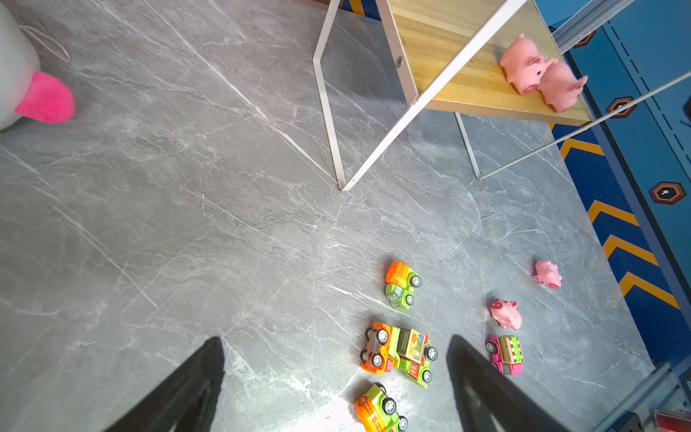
How far is pixel [168, 216] to pixel [576, 224], in cm? The estimated distance from pixel [576, 224] to pixel [168, 216] is 75.7 centimetres.
What distance is pixel [456, 131] from the camera at, in cm? The scene depth at pixel [456, 131] is 46.4 centimetres.
Estimate how far from the lens pixel [465, 313] is. [cm] From the viewpoint of this photo, pixel [465, 313] is 34.7 centimetres away.
What's the distance to pixel [576, 224] from the camera position, in cm? Pixel [576, 224] lies at roughly 53.5 centimetres from the camera.
Compare pixel [168, 216] with pixel [369, 54]: which one is closer to the camera? Looking at pixel [168, 216] and pixel [369, 54], the camera sits closer to pixel [168, 216].
If you stretched a string from pixel [456, 131] straight to pixel [181, 356], how long would it be, in cm? Straight-line distance, pixel [456, 131] to pixel [181, 356]: 51.6 centimetres.
Compare the depth of pixel [181, 356] and pixel [614, 255]. Which is farther? Of pixel [181, 356] and pixel [614, 255], the camera is farther from pixel [614, 255].
